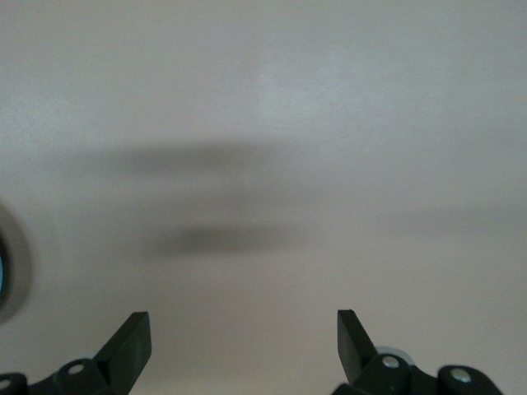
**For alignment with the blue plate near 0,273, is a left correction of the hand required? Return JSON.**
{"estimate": true}

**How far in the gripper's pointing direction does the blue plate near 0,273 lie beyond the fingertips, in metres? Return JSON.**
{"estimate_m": 0.200}

